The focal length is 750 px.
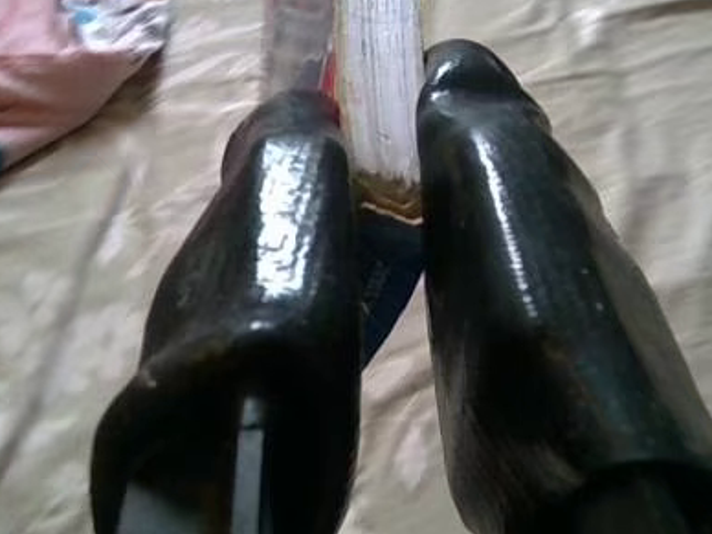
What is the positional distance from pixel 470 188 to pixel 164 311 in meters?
0.03

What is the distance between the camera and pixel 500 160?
2.71 inches

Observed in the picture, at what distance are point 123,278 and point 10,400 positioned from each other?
11.5 centimetres

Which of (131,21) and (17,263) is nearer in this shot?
(17,263)

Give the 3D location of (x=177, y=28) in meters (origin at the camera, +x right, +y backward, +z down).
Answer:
(-0.186, -0.740, -0.247)

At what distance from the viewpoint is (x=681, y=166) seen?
567 millimetres

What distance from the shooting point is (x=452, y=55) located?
8.5cm

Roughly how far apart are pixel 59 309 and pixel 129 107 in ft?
0.73

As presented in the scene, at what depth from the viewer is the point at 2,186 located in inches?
24.35

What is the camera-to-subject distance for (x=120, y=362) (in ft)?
1.67

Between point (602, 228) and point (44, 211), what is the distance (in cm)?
59.7

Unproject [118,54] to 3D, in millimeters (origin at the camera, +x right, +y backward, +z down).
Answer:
(-219, -656, -195)

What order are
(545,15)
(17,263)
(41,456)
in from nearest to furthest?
(41,456) → (17,263) → (545,15)

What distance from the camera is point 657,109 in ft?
2.00

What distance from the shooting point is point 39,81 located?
63.1cm

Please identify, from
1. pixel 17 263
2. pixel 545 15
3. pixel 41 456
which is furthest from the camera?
pixel 545 15

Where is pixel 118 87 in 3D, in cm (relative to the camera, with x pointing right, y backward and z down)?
(-22.1, -66.4, -16.6)

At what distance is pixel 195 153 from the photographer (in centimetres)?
63.0

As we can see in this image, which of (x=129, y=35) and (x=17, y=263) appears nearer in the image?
(x=17, y=263)

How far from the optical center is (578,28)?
0.68 metres

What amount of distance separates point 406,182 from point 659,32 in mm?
685

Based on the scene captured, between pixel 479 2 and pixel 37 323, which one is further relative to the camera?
pixel 479 2

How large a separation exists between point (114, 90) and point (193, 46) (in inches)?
4.03
